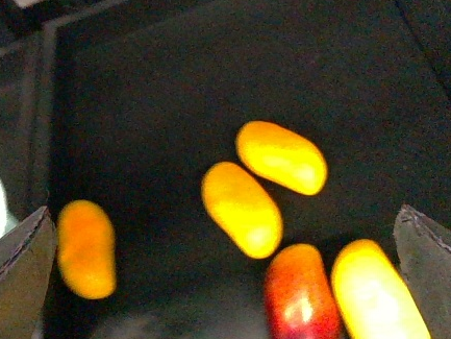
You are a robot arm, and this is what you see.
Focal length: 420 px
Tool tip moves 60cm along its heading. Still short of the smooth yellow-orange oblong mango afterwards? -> no
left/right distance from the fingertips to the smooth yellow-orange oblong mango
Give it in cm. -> right by 5.6cm
